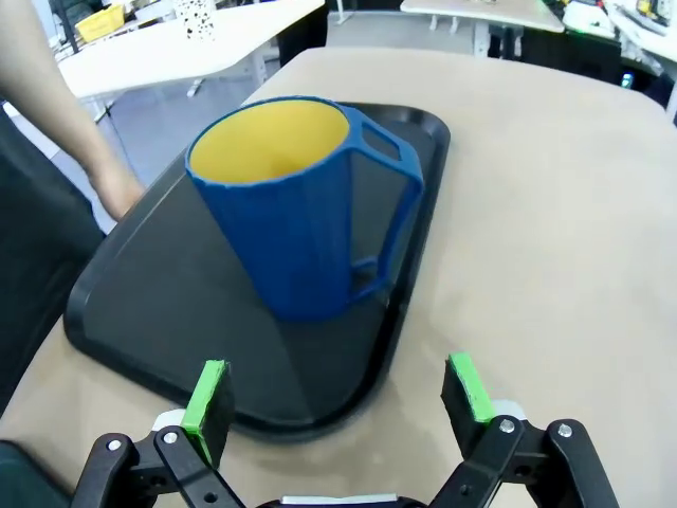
- Next, the distance between the mug @ column 287, row 212 and the point at column 624, row 145.
- It's about 40.8 cm.
- Give me the direct distance from the point at column 76, row 284 to the point at column 577, row 385.
- They're about 37.7 cm apart.
- Distance of the mug @ column 287, row 212 from the lens?
- Depth: 15.7 cm.
